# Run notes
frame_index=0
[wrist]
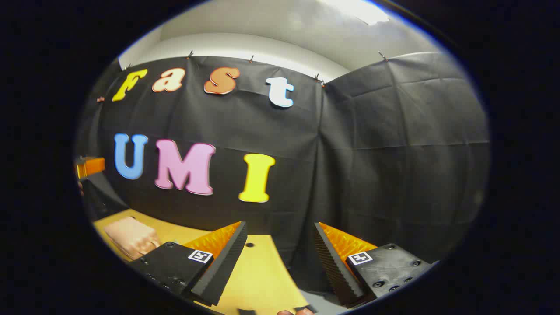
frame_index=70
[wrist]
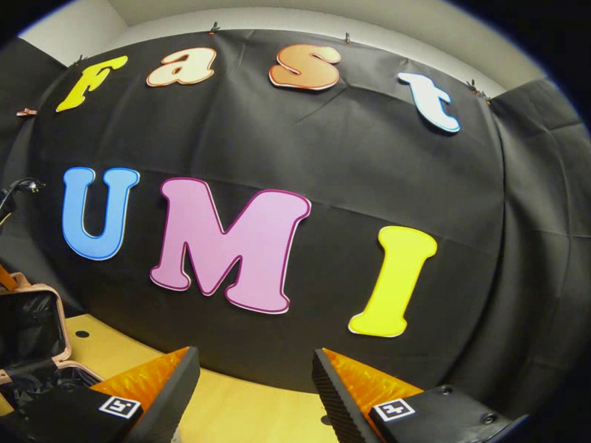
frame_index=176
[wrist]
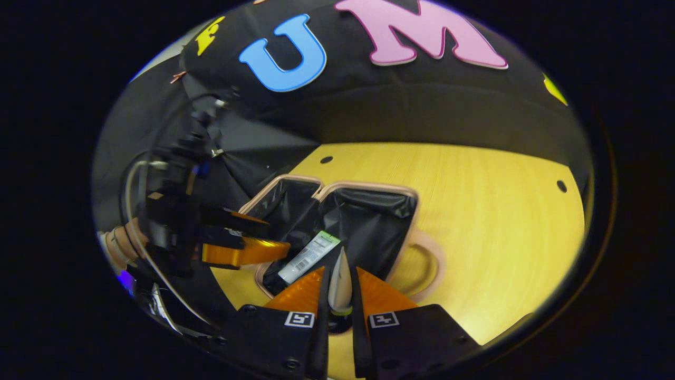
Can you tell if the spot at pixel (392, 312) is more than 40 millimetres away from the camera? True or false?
True.

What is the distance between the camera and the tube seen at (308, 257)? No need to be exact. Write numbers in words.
Three hundred twenty-six millimetres.

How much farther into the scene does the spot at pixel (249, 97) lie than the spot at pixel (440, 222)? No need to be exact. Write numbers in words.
Two hundred thirty-seven millimetres.

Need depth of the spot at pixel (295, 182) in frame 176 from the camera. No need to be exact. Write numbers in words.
Five hundred ten millimetres.

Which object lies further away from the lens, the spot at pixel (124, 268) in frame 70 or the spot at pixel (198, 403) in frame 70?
The spot at pixel (124, 268) in frame 70.

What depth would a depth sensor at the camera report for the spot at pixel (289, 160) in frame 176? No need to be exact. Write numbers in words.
Eight hundred twenty-one millimetres.

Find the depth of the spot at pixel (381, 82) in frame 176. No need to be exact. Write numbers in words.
Three hundred fifty-three millimetres.

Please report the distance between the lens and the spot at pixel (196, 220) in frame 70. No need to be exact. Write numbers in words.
Five hundred twenty-five millimetres.

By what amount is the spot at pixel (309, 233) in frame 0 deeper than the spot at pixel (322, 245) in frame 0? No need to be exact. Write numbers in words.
Six hundred seventy-nine millimetres.

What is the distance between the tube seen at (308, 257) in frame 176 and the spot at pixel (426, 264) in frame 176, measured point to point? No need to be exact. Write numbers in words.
Two hundred thirty-four millimetres.

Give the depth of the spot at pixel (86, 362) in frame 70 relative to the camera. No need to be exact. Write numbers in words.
Three hundred sixty-three millimetres.

